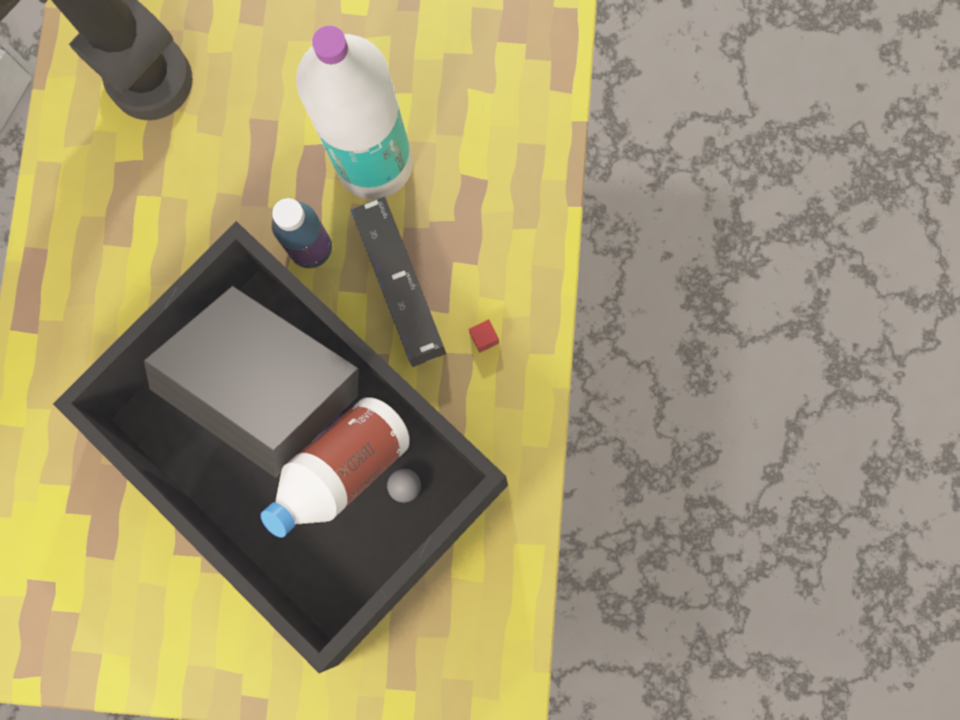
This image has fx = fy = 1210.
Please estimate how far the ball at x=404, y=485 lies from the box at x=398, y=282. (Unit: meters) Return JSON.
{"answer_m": 0.22}

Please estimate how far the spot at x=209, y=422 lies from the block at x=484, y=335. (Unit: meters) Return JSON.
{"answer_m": 0.31}

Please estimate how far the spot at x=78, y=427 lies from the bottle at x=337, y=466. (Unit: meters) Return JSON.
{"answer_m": 0.28}

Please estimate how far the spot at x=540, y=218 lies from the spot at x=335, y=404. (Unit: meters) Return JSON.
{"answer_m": 0.33}

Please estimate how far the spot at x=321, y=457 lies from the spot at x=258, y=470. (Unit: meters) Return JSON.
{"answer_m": 0.20}

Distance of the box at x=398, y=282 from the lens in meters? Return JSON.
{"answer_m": 1.30}

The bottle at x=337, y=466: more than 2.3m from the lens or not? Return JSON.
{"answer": false}

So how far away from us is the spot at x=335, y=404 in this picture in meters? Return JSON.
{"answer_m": 1.18}

